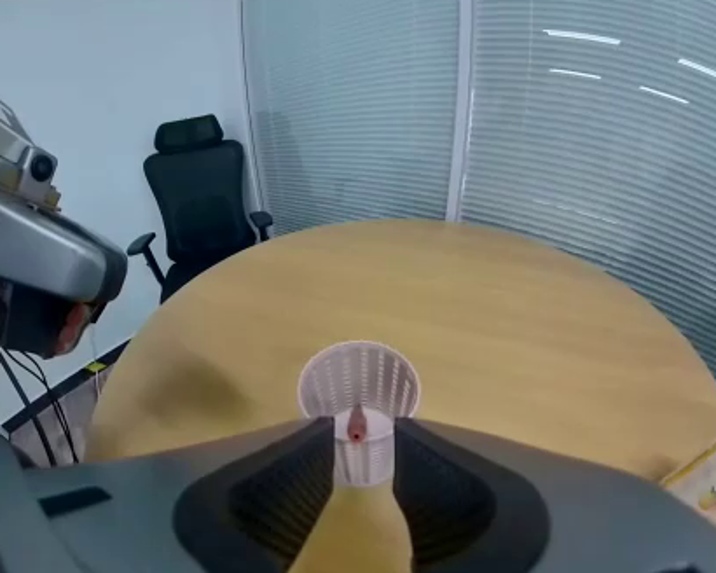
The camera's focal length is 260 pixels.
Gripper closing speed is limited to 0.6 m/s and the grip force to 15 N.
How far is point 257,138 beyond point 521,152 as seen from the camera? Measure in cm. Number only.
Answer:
61
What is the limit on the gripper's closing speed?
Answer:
The gripper's closing speed is limited to 0.6 m/s.
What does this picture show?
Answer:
A gripper's dark jaws face a pale perforated basket on a wooden table, with another robot arm at the left and a black office chair and window blinds behind.
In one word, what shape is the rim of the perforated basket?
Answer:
Round
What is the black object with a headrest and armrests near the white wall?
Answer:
It is an office chair.
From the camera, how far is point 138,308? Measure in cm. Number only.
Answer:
124
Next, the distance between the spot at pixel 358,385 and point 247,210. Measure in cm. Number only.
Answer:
144
